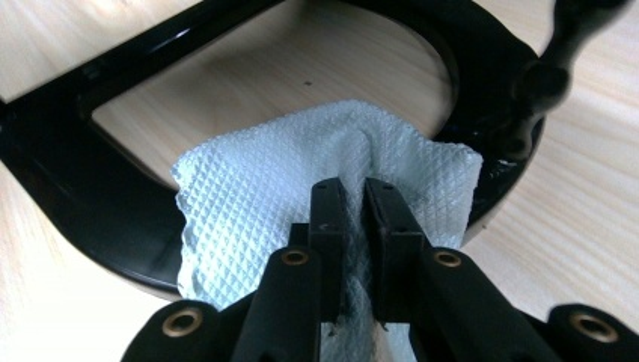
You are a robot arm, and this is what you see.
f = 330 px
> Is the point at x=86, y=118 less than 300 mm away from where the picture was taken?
yes
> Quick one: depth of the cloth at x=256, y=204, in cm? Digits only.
11.4
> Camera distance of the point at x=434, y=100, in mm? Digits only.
182
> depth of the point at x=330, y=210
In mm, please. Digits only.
84
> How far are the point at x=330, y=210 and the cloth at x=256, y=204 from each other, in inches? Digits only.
1.5
